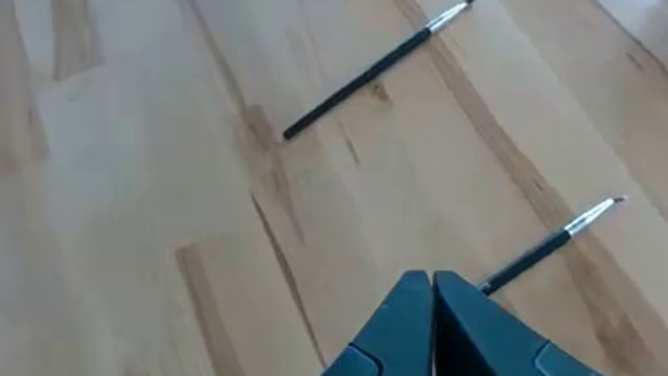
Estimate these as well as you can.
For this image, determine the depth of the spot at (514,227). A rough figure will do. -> 0.27 m.
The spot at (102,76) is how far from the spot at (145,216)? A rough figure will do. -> 0.09 m.
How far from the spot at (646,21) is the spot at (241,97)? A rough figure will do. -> 0.23 m.
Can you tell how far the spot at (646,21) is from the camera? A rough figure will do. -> 0.32 m.
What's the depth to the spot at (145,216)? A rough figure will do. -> 0.29 m.
